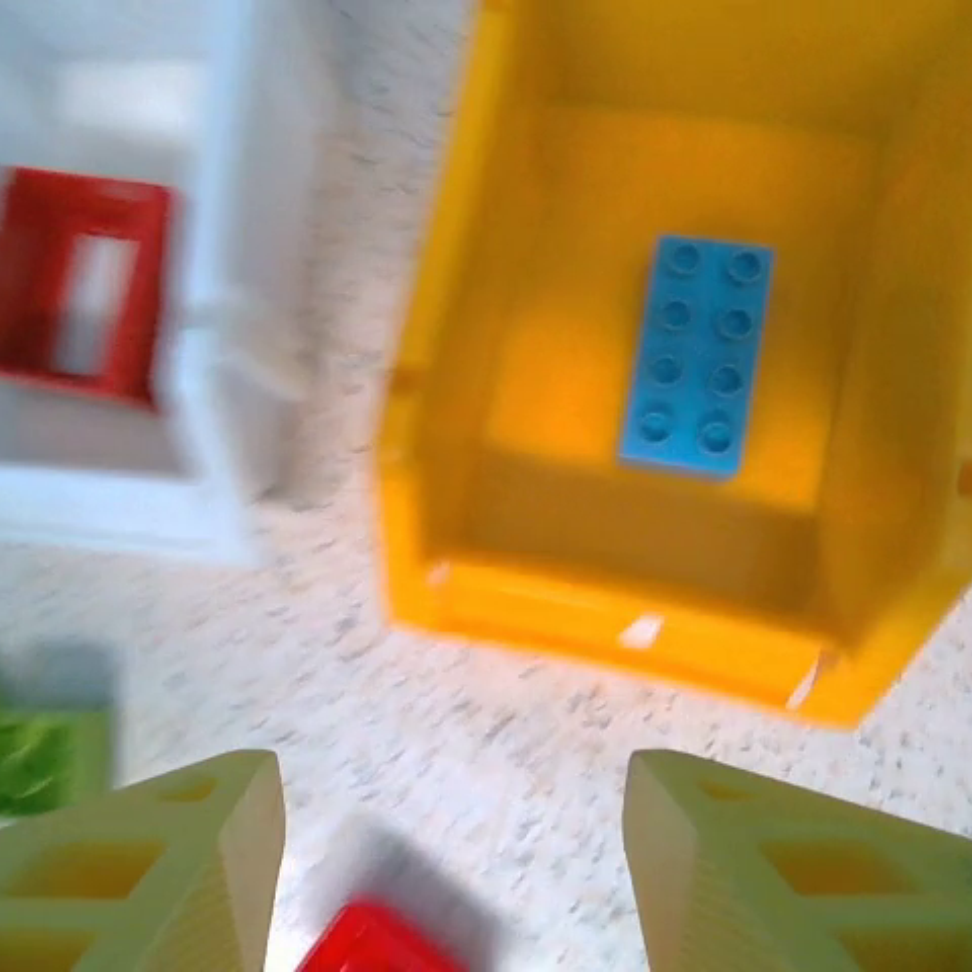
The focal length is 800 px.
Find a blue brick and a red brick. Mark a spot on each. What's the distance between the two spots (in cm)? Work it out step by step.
Blue brick: pixel (695, 355), depth ≈ 21.4 cm
Red brick: pixel (377, 940), depth ≈ 21.1 cm
Offset in the image plane ≈ 17.9 cm
Depth offset = 21.4 - 21.1 = 0.3 cm
Distance = √(offset in the image plane² + depth offset²) = √(17.9² + 0.3²) = 17.9 cm
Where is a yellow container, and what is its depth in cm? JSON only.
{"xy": [600, 608], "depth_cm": 18.8}
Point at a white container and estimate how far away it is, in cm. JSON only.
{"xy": [35, 495], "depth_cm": 21.8}
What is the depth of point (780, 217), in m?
0.23
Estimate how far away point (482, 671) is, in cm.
23.6
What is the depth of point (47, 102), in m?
0.27
